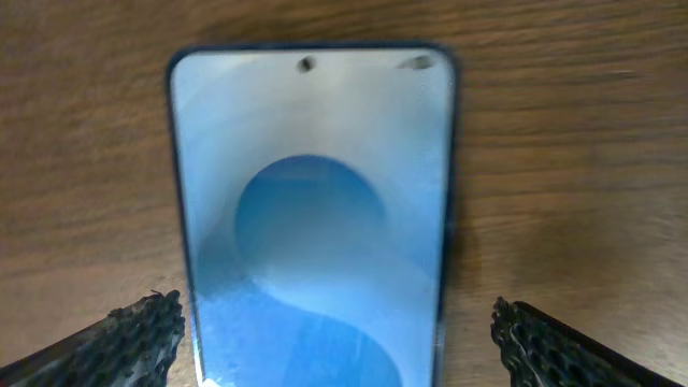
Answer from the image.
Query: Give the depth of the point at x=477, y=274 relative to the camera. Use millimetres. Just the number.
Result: 108
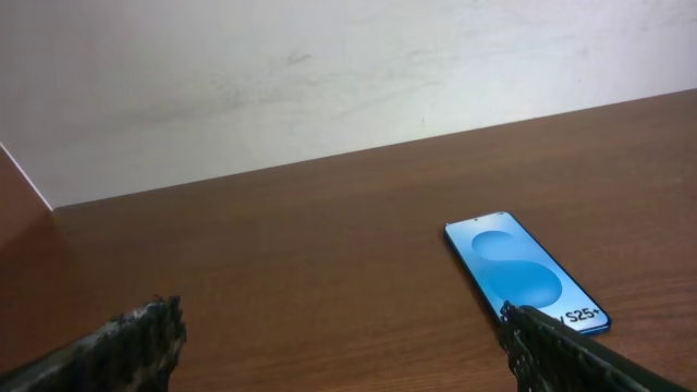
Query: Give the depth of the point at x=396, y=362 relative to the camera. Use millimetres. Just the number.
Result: 268
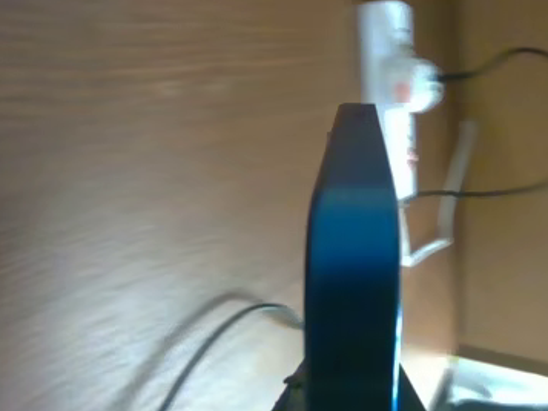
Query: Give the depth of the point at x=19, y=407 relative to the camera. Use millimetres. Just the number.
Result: 226
